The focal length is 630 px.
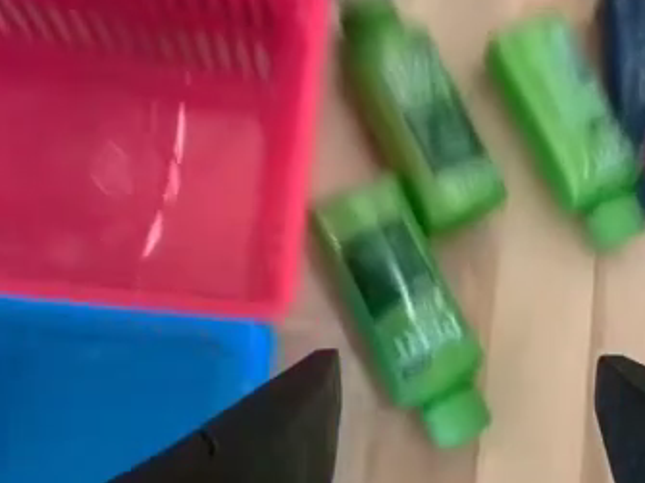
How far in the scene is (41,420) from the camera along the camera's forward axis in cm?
24.2

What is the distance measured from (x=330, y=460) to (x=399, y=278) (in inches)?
6.13

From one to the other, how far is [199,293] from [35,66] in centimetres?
11.5

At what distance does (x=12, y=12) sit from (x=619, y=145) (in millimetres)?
257

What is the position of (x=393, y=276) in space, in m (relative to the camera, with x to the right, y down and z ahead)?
(0.029, 0.014, 0.246)

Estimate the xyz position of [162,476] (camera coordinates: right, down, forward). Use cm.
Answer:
(-1.6, 2.4, 6.5)

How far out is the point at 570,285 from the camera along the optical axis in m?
0.28

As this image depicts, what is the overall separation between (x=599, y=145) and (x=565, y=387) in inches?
4.40

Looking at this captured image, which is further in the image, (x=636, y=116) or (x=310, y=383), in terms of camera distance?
(x=636, y=116)

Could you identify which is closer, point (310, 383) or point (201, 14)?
point (310, 383)

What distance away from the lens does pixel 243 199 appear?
27.5cm

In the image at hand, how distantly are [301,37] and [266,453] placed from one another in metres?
0.19

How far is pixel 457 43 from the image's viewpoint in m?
0.31

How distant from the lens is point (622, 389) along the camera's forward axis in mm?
88

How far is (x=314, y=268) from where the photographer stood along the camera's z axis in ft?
0.89

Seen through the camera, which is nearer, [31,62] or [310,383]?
[310,383]

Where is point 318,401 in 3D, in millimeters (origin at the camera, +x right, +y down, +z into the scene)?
(0, 22, 87)

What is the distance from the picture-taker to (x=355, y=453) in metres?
0.25

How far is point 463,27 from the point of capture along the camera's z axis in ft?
1.02

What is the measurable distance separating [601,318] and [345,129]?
0.15m

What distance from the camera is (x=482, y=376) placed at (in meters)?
0.27
